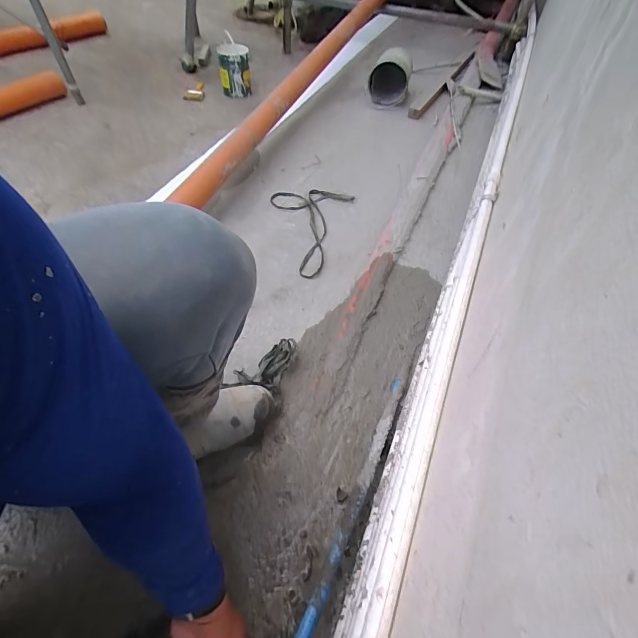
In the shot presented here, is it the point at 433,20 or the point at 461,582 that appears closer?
the point at 461,582

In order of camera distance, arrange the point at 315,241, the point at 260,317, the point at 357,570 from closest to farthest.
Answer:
the point at 357,570
the point at 260,317
the point at 315,241

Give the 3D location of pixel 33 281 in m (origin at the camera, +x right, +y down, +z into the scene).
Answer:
(-0.134, -0.018, 0.171)

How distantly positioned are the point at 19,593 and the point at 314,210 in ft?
3.50

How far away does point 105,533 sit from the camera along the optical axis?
1.135 feet

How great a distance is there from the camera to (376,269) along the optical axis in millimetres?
1000

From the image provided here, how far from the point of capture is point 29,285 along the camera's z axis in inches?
6.65

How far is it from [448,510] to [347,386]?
471 millimetres

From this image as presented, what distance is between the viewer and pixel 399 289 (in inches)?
39.03

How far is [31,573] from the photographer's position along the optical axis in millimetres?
587

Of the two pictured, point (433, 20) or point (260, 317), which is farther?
point (433, 20)

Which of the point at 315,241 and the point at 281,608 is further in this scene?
the point at 315,241

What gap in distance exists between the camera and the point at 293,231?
1.11 m

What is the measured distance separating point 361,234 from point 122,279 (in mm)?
825

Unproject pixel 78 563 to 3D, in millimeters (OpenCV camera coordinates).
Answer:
(-396, 402, 599)

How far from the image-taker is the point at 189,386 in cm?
44.5

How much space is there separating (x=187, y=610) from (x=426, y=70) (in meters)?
2.48

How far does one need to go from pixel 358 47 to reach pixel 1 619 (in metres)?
2.58

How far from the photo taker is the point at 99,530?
13.44 inches

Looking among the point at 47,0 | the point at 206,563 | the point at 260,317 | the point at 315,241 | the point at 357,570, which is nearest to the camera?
the point at 206,563

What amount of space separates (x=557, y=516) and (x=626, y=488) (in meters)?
0.05

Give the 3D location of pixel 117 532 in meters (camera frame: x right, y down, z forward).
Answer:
(-0.190, 0.201, 0.343)

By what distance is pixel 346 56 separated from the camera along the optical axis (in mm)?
2036
